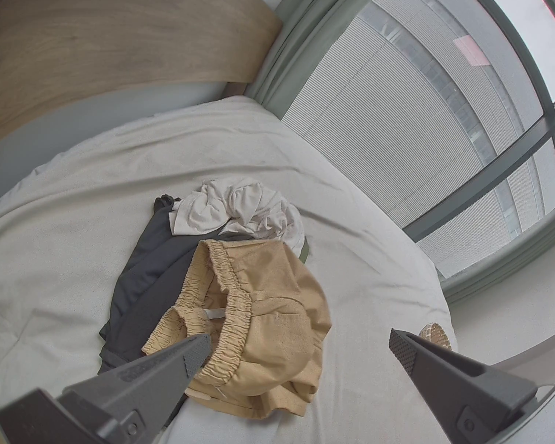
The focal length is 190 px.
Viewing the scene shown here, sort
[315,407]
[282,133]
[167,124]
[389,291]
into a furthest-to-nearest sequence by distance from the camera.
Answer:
[282,133] → [389,291] → [167,124] → [315,407]

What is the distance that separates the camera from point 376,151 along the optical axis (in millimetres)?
1151

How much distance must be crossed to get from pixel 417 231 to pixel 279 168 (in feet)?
4.249

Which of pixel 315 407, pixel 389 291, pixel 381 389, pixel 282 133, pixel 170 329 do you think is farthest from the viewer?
pixel 282 133

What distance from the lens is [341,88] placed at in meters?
0.992

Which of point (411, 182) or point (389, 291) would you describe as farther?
point (411, 182)

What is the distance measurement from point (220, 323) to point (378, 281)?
59.9cm

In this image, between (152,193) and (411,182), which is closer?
(152,193)

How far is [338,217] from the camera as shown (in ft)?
2.365

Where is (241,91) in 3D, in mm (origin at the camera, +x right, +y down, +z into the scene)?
(-223, -767, 1008)

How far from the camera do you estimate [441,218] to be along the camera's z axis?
1138mm

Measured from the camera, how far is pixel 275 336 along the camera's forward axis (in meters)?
0.185

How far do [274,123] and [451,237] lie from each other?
161.3 centimetres

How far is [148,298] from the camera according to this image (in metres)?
0.221

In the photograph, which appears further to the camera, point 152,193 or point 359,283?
point 359,283

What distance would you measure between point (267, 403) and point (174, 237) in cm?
28.3

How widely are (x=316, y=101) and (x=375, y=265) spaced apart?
1.022 metres

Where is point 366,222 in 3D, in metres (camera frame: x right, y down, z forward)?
(0.434, -0.002, 0.875)

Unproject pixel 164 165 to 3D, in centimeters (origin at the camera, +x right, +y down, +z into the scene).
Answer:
(-26.6, -13.6, 40.9)

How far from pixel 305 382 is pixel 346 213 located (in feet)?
2.273

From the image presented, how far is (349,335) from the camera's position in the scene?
0.404 m

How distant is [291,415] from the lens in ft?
0.740

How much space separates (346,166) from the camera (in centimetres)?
126.4
